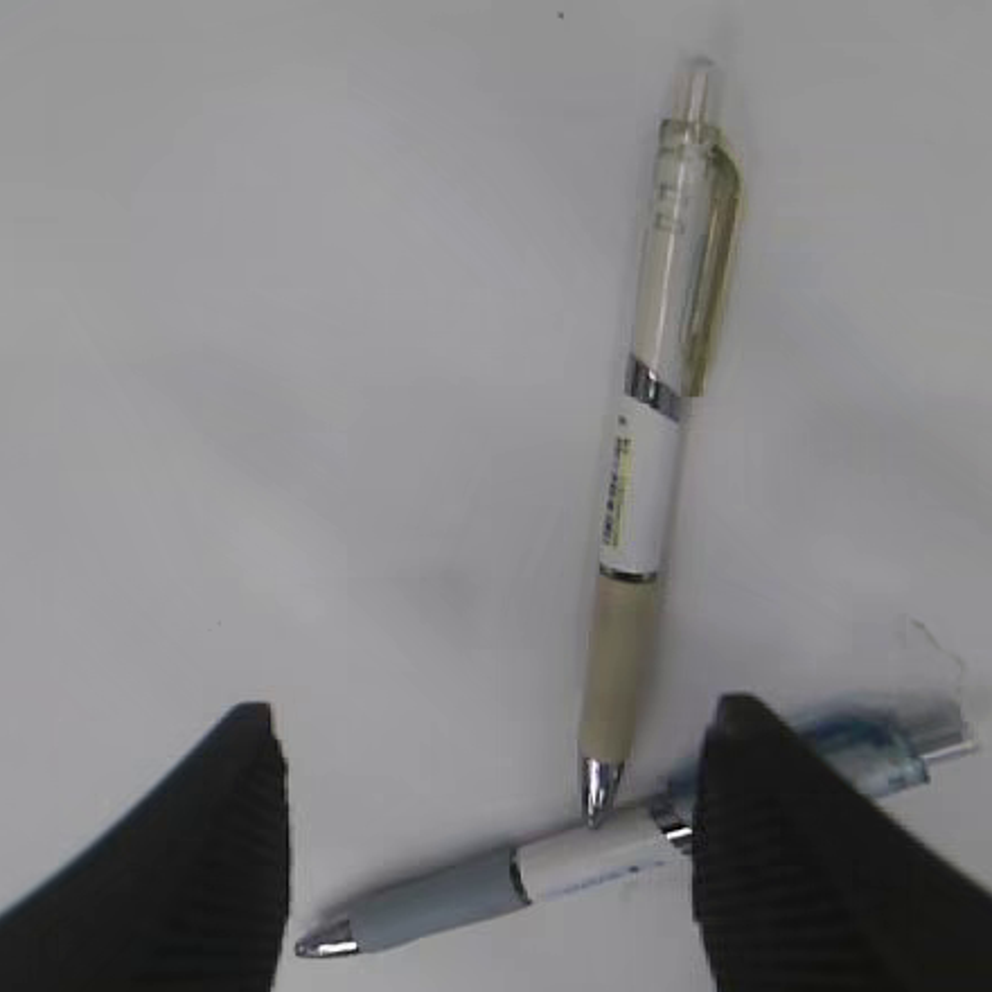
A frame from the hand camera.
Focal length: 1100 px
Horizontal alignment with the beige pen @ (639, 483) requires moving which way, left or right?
right
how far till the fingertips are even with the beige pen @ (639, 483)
3.7 in
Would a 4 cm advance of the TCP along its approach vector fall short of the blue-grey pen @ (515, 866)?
yes
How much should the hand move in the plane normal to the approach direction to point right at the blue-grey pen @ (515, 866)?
0.3 in right, 3.8 in down
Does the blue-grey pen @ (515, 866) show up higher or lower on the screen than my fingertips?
lower
